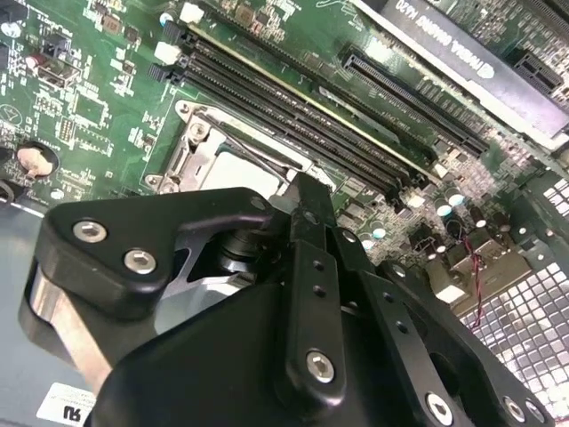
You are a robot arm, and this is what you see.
> What's farther from the viewpoint: the spot at pixel <384, 334> or the spot at pixel <99, 140>?
the spot at pixel <99, 140>
> How much distance separates the camera from the spot at pixel <27, 383>?
roughly 18 cm
> How far is the spot at pixel <92, 92> beyond the spot at pixel <73, 259> as seen from the camera?
roughly 12 cm
